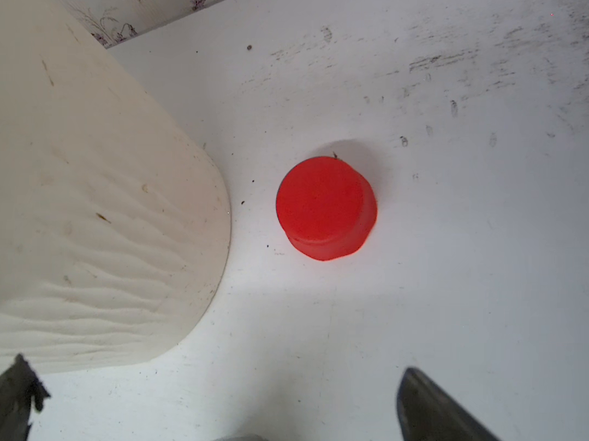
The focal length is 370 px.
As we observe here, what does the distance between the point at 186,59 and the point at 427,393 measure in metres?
0.419

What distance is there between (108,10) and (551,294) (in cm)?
55.9

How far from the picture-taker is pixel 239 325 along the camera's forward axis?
0.304m

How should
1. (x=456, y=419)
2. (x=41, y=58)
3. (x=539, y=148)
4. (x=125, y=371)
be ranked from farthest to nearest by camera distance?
1. (x=125, y=371)
2. (x=539, y=148)
3. (x=41, y=58)
4. (x=456, y=419)

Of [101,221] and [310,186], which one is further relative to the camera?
[310,186]

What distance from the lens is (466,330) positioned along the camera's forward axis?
259 millimetres

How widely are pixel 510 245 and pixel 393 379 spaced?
0.347ft

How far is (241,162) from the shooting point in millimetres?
347

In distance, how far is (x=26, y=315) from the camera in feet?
0.529

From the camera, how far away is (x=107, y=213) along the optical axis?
183mm

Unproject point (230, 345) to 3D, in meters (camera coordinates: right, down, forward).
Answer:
(-0.054, 0.093, 0.302)

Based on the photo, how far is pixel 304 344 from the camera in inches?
11.21

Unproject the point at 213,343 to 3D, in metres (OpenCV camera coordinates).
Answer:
(-0.070, 0.094, 0.307)

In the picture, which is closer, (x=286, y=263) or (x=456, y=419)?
(x=456, y=419)

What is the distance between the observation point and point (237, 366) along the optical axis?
29.6 cm

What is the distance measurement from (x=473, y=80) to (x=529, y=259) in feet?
0.407

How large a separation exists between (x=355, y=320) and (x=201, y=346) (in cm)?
12.6

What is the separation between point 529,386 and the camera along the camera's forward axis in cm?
24.4

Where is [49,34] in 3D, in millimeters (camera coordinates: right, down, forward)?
(-117, -84, 149)

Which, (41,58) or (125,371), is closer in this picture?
(41,58)

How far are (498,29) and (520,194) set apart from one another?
0.123m

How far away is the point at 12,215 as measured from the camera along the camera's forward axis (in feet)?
0.436

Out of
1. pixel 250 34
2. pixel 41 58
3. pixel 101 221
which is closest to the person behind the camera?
pixel 41 58
